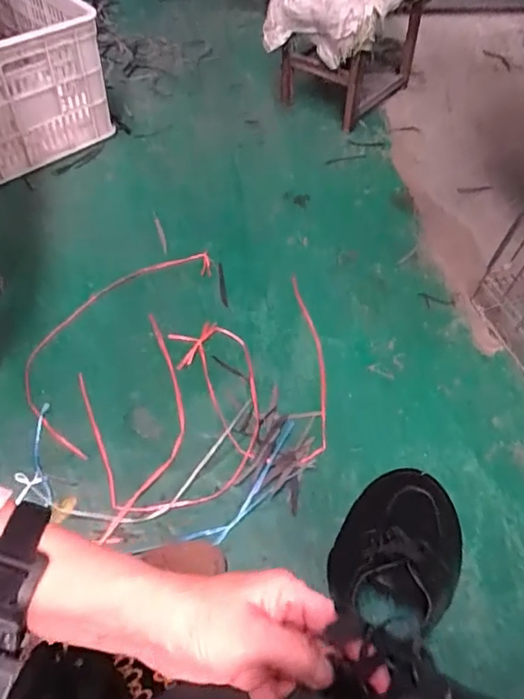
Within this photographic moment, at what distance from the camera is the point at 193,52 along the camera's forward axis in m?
1.404

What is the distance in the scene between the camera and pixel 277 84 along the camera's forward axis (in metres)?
1.280

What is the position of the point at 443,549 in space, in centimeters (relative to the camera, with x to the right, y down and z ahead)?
(24.3, 26.5, 72.9)

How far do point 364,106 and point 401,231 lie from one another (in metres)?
0.376

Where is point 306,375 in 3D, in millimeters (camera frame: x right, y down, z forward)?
(76, 42, 902)

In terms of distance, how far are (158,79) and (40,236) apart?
0.529m

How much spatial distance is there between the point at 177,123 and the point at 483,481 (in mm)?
1064

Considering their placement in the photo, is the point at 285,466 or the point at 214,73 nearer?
the point at 285,466

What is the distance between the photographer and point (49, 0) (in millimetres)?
1079

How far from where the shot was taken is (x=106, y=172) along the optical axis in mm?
1173

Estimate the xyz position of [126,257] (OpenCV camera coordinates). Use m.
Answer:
(-0.304, -0.210, 1.213)

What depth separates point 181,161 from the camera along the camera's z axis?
1.258 m

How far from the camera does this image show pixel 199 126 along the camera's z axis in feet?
4.296

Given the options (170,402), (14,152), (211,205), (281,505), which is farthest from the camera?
(211,205)

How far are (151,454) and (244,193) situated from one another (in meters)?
0.697

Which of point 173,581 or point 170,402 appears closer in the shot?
point 173,581

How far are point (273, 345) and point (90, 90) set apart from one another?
65.5 cm

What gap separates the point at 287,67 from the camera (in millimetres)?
1231

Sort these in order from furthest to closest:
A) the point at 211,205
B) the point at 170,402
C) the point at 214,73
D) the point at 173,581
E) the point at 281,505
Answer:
1. the point at 214,73
2. the point at 211,205
3. the point at 170,402
4. the point at 281,505
5. the point at 173,581

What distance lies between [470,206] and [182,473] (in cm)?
82.1

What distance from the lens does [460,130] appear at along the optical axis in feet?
4.453

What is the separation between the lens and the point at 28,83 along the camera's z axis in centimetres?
98.8

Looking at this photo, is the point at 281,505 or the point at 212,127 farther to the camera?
the point at 212,127
